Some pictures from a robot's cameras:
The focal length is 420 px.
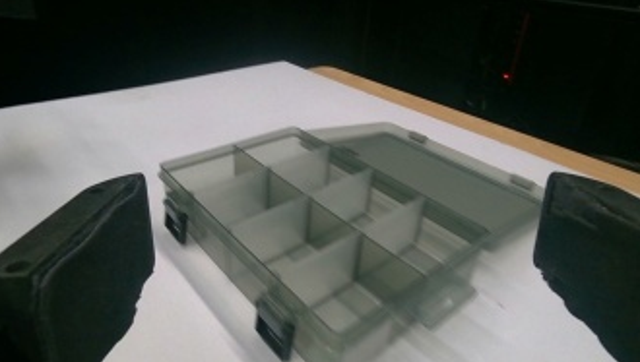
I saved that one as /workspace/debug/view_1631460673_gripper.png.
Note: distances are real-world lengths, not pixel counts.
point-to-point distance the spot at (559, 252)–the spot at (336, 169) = 27.6 cm
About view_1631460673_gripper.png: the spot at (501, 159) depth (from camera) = 44.5 cm
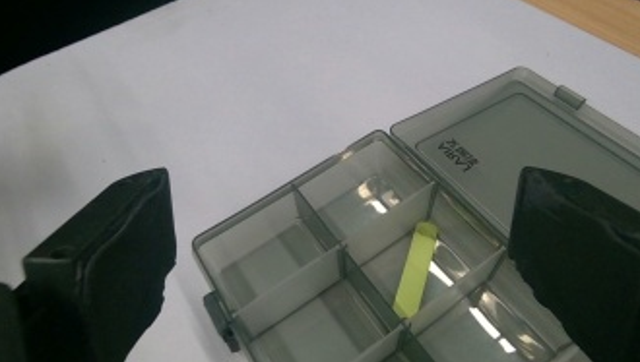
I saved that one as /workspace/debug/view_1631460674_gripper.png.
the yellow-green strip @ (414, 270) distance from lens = 23.8 cm
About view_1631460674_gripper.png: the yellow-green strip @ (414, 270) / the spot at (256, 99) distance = 18.6 cm
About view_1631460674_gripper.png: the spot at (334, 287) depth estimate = 24.5 cm
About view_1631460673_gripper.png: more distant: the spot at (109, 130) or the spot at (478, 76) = The spot at (478, 76)
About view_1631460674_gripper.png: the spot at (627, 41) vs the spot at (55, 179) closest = The spot at (55, 179)
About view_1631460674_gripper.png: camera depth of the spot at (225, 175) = 30.0 cm
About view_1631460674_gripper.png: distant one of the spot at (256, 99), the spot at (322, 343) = The spot at (256, 99)
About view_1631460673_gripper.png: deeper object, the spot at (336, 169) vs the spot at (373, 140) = The spot at (373, 140)
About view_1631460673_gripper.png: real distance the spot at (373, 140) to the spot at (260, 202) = 16.8 cm
